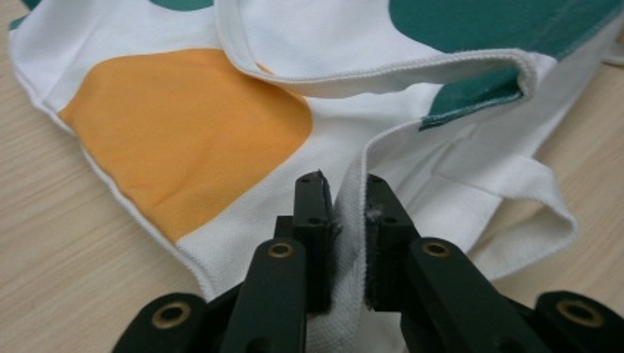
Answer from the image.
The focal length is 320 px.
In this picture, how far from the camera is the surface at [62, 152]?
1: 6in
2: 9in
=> 2
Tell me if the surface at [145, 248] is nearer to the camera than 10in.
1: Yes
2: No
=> 1
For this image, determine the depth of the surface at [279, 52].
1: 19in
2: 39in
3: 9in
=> 3
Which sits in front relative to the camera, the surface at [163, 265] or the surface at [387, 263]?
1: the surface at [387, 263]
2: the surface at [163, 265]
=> 1
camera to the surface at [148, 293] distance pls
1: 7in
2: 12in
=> 1
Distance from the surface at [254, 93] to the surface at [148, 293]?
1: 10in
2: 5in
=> 2
